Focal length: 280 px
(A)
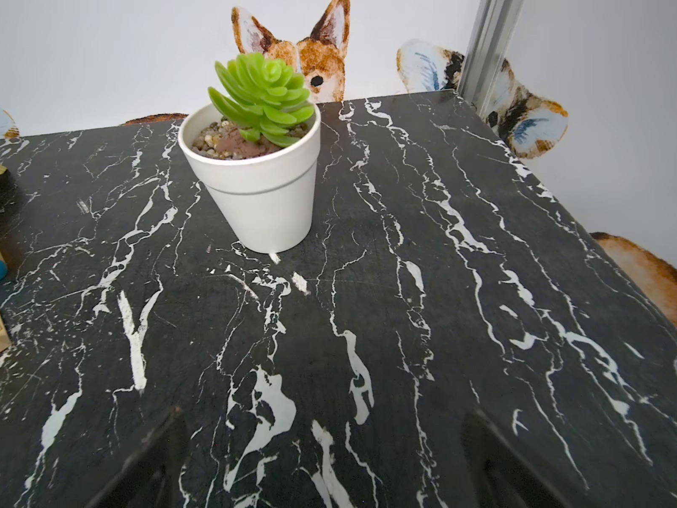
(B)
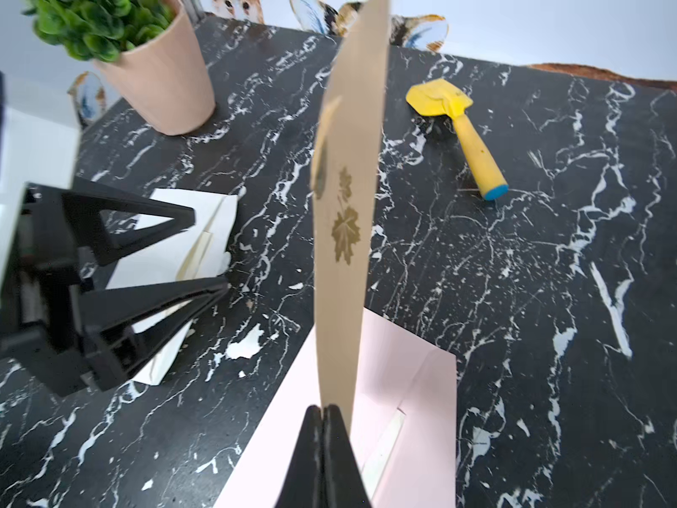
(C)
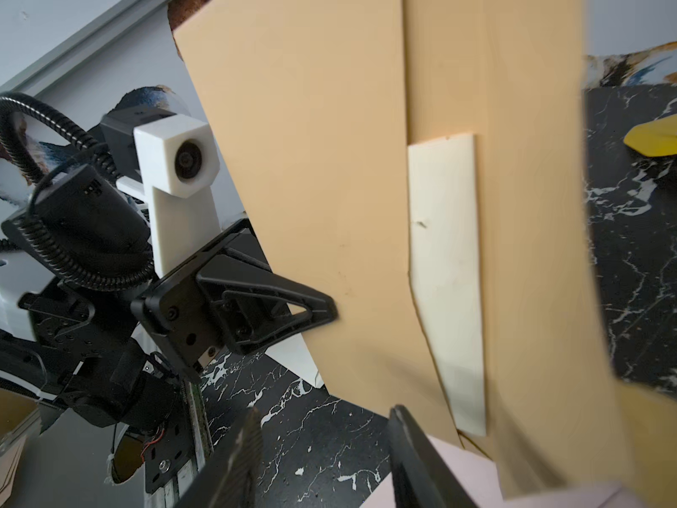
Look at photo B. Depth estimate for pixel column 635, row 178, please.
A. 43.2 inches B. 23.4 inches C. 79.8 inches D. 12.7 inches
D
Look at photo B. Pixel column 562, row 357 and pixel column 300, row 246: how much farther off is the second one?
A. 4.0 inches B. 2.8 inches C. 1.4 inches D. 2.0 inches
B
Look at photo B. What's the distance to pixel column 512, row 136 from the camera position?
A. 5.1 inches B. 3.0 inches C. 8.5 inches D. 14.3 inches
D
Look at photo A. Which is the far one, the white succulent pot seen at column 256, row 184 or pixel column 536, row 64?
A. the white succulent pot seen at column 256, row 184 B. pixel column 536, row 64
B
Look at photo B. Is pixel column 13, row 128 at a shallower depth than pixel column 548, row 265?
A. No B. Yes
B
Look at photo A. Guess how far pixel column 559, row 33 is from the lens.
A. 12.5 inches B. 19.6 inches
A
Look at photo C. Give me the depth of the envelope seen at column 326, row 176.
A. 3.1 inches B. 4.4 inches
B
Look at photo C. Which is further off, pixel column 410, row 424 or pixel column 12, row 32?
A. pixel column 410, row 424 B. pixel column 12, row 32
B
